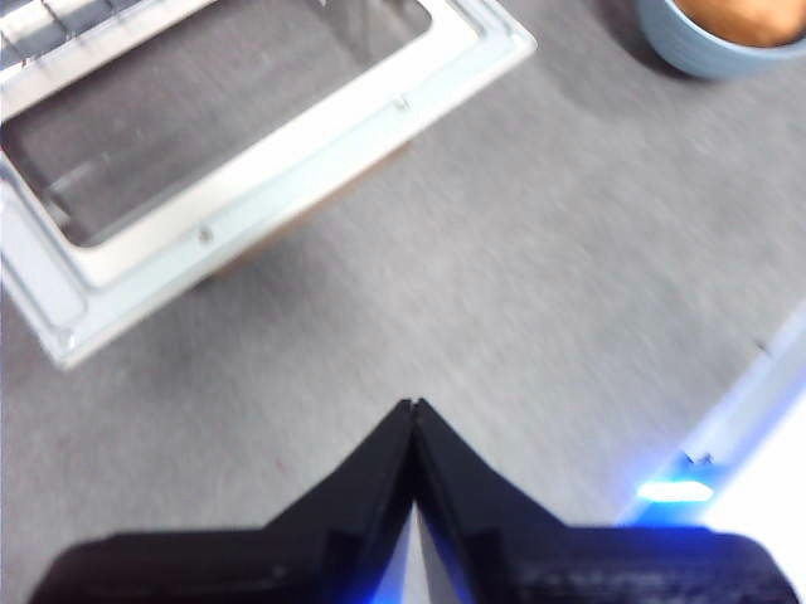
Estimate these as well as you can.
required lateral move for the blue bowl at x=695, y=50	Right
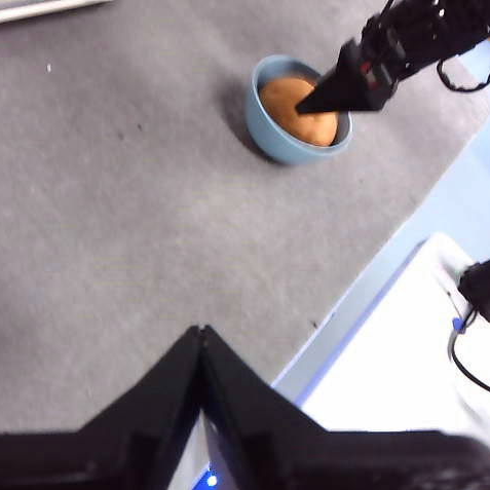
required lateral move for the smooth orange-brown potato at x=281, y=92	Right
